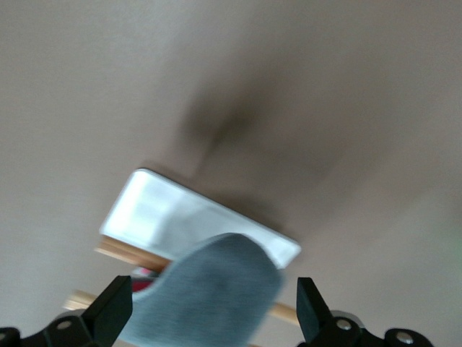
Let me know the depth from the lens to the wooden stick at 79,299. approx. 22.9 centimetres
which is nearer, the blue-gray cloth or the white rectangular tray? the blue-gray cloth
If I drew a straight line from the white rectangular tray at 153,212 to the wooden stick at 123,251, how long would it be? approx. 10.7 centimetres
